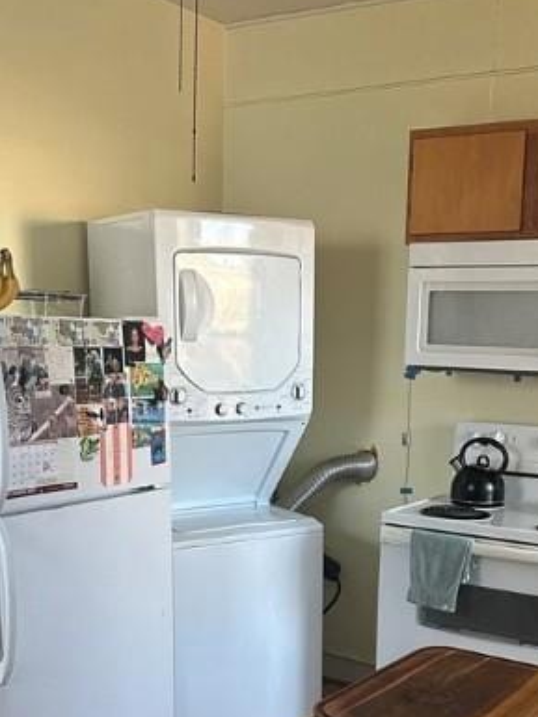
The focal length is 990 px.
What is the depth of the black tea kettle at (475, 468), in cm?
353.7
